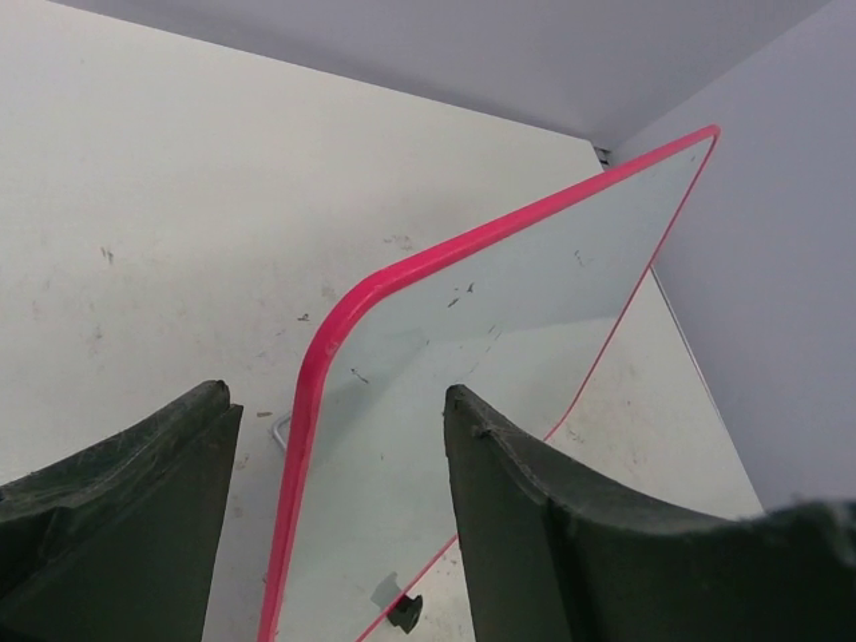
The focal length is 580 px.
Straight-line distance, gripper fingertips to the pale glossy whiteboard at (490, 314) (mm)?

Around 99 mm to the pale glossy whiteboard at (490, 314).

